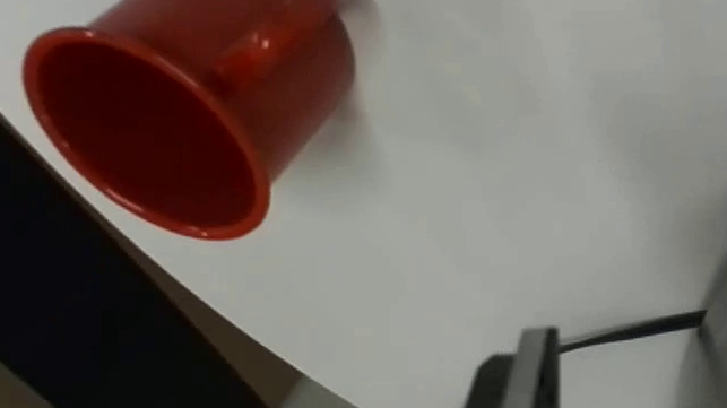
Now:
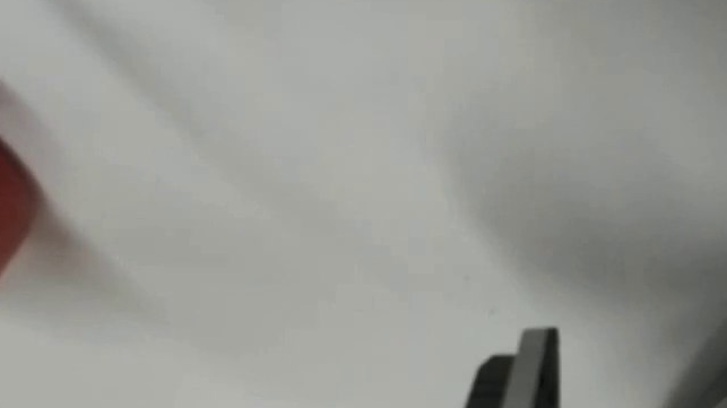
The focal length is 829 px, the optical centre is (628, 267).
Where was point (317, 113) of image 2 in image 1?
[557, 21]
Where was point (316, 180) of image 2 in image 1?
[540, 69]
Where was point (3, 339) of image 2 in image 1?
hidden
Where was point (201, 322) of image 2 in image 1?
[414, 190]
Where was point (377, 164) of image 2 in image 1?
[582, 58]
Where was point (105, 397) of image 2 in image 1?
[305, 268]
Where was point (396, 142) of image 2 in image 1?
[598, 42]
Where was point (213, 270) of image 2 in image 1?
[443, 142]
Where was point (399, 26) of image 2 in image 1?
out of view
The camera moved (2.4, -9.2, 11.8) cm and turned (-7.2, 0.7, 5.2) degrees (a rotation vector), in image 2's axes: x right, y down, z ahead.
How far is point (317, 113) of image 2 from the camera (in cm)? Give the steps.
In image 1: (557, 21)
Lens distortion: small
Without the rotation = (557, 21) rotated by (7.2, -0.7, -5.2) degrees = (515, -89)
Parallax in y = -89 − 113 = -202 px
Pixels from centre = -89 − 267 = -356 px
Depth = (focal length × move down − pixels from centre × move ahead) ÷ parallax = (829 × (-9.2) − (-356) × 11.8) ÷ (-202) = (-7626.8 − (-4200.8)) ÷ (-202) = -3426 ÷ (-202) = 17.0 cm
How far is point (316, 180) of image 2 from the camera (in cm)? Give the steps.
In image 1: (540, 69)
Lens distortion: small
Without the rotation = (540, 69) rotated by (7.2, -0.7, -5.2) degrees = (503, -36)
Parallax in y = -36 − 180 = -216 px
Pixels from centre = -36 − 267 = -303 px
Depth = (focal length × move down − pixels from centre × move ahead) ÷ parallax = (829 × (-9.2) − (-303) × 11.8) ÷ (-216) = (-7626.8 − (-3575.4)) ÷ (-216) = -4051.4 ÷ (-216) = 18.8 cm
